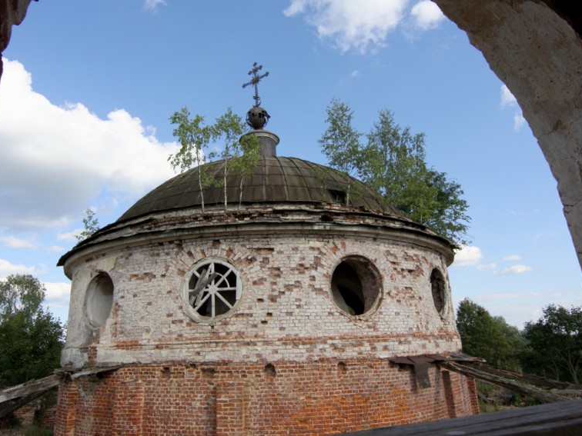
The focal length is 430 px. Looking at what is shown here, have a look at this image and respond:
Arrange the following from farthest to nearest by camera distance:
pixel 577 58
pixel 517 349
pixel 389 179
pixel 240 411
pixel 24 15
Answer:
1. pixel 517 349
2. pixel 389 179
3. pixel 240 411
4. pixel 577 58
5. pixel 24 15

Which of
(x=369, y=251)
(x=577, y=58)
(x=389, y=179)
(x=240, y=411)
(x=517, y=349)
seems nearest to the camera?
(x=577, y=58)

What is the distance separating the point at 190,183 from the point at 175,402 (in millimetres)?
6512

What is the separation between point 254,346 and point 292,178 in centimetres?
559

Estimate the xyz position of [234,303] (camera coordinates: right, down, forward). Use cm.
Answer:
(-126, 190, 946)

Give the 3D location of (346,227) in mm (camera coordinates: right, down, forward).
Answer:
(1194, 215, 9226)

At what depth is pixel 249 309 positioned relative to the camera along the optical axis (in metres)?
8.57

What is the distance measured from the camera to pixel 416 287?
10.0 meters

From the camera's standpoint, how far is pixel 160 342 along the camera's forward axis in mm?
8684

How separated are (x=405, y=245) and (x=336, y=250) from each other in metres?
1.96

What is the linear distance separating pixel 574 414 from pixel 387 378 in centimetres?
791

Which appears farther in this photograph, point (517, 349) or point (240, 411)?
point (517, 349)

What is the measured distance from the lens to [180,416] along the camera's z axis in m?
8.20

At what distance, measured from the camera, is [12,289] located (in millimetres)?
35118

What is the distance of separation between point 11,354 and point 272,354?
722 inches

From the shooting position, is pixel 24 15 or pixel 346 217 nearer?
pixel 24 15

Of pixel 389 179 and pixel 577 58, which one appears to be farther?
pixel 389 179

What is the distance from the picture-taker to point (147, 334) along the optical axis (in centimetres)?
882

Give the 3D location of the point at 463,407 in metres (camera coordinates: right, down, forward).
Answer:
(4.18, 4.58, 10.49)

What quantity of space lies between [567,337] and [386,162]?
19.0 metres

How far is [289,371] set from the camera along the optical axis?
827cm

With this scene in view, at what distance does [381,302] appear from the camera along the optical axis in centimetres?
933

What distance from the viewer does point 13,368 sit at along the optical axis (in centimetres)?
2043
